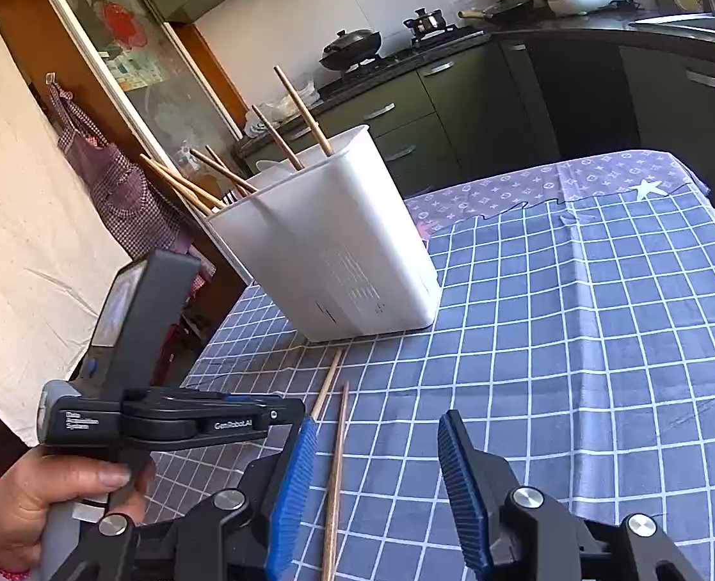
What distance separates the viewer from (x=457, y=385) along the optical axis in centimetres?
25.6

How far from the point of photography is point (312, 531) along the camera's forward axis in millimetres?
219

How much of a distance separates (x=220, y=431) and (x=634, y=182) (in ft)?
1.39

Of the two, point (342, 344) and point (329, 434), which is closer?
point (329, 434)

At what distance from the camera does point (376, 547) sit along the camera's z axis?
0.19 m

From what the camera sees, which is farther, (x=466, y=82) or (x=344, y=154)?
(x=466, y=82)

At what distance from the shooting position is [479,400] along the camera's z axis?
0.24 metres

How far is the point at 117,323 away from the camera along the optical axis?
175mm

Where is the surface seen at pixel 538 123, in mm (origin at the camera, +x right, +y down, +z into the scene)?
(793, -767, 1527)

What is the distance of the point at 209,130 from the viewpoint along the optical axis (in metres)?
1.59

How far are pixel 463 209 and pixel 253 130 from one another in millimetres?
1712

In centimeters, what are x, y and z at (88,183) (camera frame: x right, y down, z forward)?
(-95.5, -40.6, 113.0)

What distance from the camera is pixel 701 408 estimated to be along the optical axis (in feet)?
0.49

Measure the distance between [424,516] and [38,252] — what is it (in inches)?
47.39

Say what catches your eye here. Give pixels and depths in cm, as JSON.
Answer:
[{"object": "holder", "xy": [337, 241], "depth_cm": 27.7}]

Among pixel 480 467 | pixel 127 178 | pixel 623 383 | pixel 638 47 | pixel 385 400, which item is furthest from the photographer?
pixel 127 178

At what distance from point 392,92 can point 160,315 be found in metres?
1.66

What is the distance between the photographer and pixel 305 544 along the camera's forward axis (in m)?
0.21
